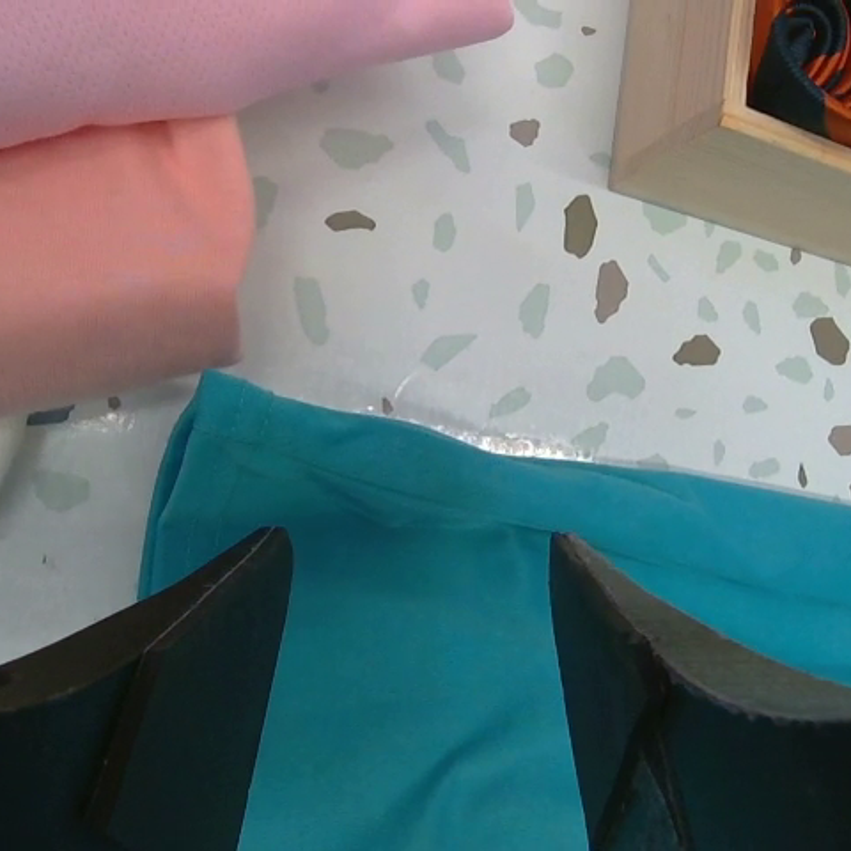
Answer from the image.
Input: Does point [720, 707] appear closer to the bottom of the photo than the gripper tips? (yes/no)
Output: Yes
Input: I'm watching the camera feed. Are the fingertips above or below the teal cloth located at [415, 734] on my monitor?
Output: Above
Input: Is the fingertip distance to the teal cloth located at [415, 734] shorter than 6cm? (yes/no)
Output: No
